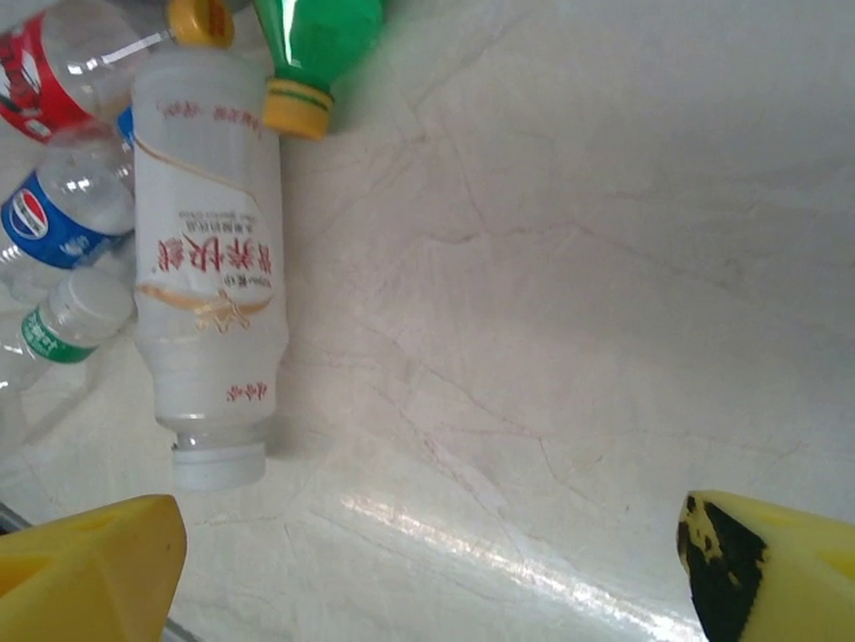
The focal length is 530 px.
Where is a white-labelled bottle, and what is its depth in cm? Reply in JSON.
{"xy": [211, 328], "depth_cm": 21.8}
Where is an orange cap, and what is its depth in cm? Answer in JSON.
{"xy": [201, 23], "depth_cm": 25.9}
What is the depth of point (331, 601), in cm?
24.5
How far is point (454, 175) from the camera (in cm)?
23.3
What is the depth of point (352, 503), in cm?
24.4
